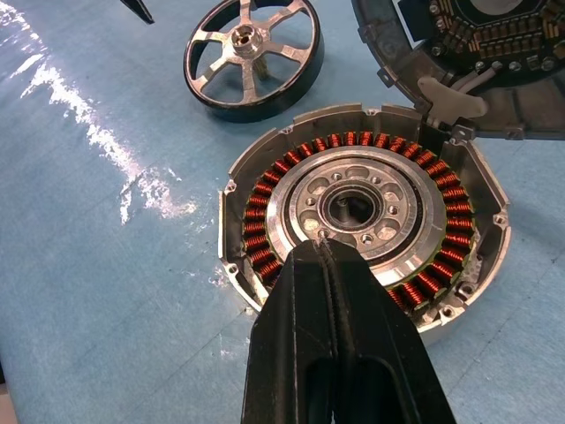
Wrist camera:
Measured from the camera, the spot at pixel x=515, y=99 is 10.4 cm away.
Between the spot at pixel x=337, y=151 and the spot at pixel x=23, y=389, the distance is 16.2 cm.
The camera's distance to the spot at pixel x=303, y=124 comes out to 14.9 cm.
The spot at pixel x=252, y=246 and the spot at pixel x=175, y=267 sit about 5.3 cm from each other.
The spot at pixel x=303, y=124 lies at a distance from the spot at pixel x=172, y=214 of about 8.2 cm.
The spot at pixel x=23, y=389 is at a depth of 14.3 cm.
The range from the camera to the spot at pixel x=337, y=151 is 14.0 cm.
